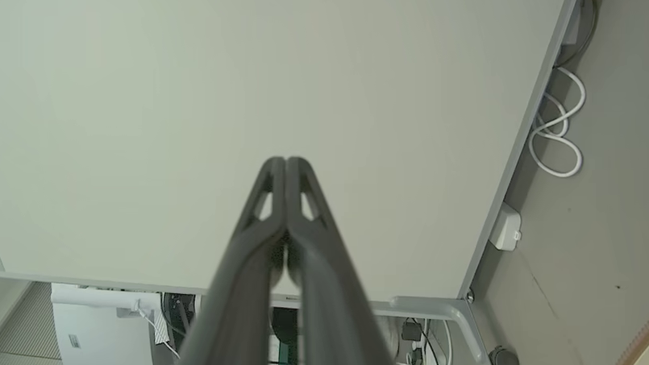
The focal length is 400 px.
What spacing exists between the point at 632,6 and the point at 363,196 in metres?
0.569

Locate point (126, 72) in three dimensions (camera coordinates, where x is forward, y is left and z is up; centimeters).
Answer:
(69.1, 37.0, 20.3)

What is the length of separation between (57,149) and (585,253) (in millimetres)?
1034

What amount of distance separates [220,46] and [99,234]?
55.8 centimetres

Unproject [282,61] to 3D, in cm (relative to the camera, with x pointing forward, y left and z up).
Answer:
(70.0, 7.8, 21.9)

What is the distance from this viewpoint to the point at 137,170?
2.668 feet

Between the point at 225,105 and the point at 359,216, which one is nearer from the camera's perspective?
the point at 225,105

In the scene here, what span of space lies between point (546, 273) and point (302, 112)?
59.1cm

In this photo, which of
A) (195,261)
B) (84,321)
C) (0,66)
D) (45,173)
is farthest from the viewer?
(84,321)

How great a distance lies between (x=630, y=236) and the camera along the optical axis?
0.647 meters

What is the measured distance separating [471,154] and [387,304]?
464mm

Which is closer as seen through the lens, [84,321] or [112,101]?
[112,101]

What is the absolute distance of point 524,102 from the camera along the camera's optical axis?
0.773 m

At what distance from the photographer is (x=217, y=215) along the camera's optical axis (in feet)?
2.921

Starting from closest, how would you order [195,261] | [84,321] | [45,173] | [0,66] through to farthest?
[0,66]
[45,173]
[195,261]
[84,321]

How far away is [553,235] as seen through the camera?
32.70 inches

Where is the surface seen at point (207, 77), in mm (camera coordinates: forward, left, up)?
(708, 219, 194)

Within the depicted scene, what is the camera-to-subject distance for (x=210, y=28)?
2.156 feet

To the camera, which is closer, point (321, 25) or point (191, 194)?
point (321, 25)

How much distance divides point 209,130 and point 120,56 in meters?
0.211

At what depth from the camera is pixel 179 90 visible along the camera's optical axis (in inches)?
28.25

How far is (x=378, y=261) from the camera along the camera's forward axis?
0.994 meters

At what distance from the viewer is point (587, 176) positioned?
0.741 meters
